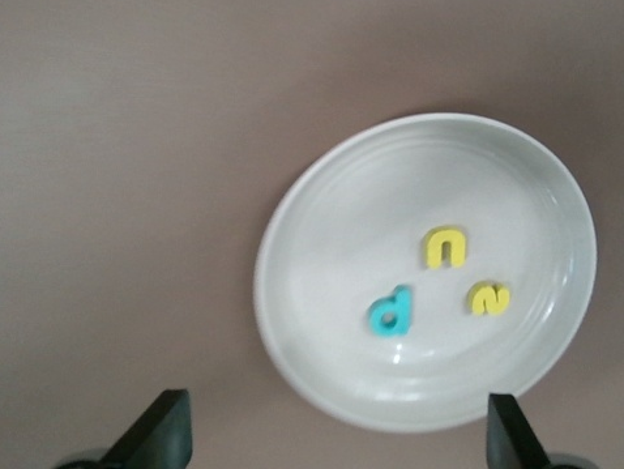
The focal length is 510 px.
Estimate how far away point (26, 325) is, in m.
0.292
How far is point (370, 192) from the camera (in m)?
0.287
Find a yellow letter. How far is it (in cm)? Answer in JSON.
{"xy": [441, 238], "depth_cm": 29.8}
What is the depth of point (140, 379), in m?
0.313
